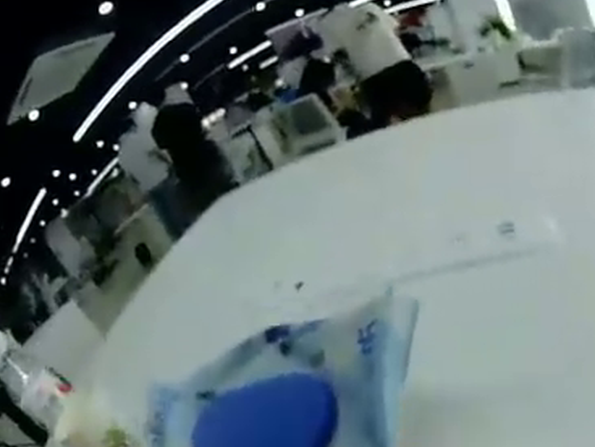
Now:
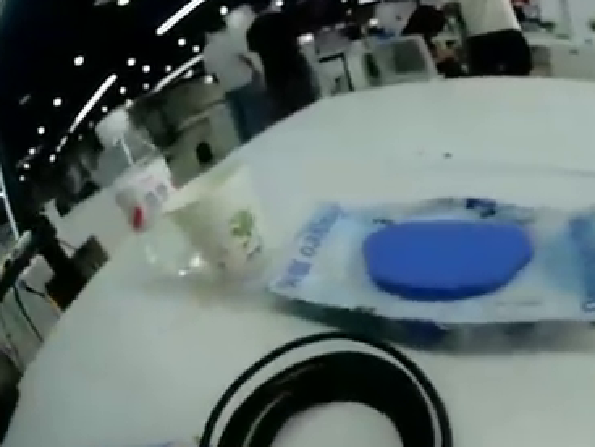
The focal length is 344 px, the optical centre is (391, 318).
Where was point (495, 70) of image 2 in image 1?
[398, 108]
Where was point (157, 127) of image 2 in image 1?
[95, 233]
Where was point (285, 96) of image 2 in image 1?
[198, 190]
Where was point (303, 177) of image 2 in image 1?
[180, 333]
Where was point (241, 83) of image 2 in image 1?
[159, 180]
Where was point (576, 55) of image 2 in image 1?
[472, 68]
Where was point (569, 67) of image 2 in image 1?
[468, 81]
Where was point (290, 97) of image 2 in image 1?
[207, 185]
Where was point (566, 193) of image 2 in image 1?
[415, 318]
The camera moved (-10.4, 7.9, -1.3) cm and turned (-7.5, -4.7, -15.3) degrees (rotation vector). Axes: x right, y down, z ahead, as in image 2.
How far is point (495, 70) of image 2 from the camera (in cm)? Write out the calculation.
Match in image 1: (398, 108)
Lens distortion: too large to triangulate
Estimated depth ≈ 182.4 cm
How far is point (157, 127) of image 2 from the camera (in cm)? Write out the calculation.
Match in image 1: (95, 233)
Lens distortion: too large to triangulate
Estimated depth ≈ 344.5 cm
